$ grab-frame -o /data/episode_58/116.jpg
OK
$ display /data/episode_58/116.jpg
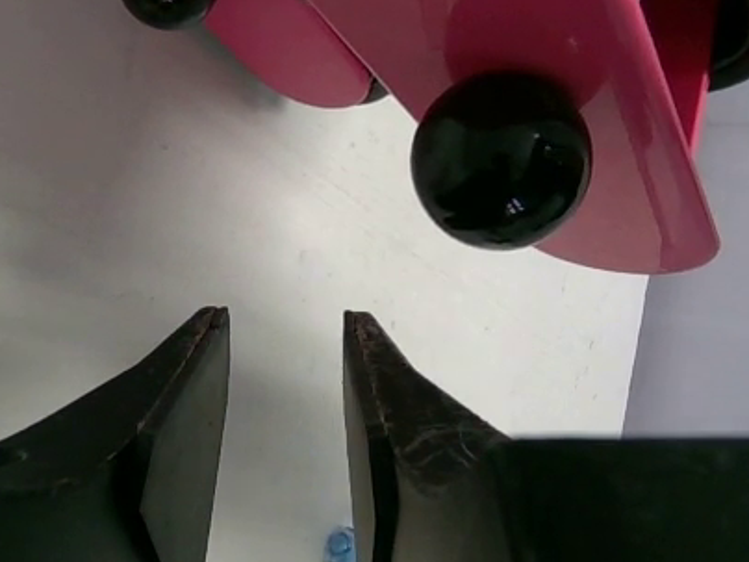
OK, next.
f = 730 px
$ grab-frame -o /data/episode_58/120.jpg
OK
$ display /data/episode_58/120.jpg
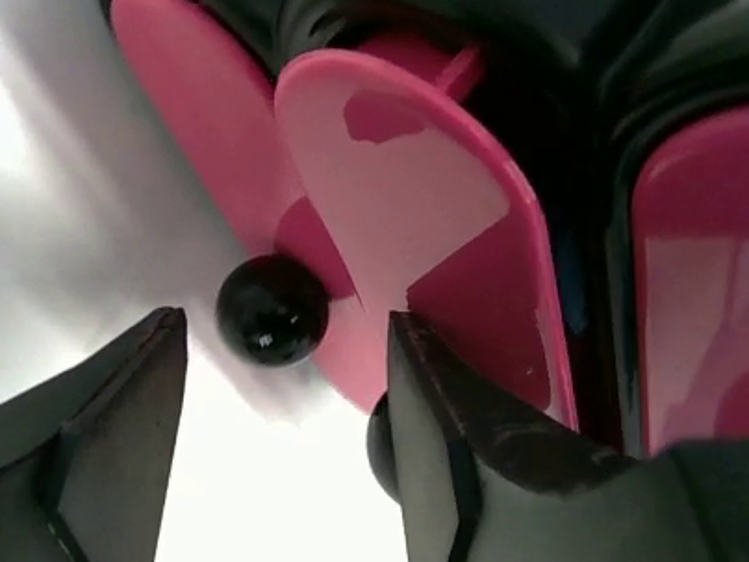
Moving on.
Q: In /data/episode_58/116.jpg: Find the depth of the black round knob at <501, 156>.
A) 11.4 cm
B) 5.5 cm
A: A)
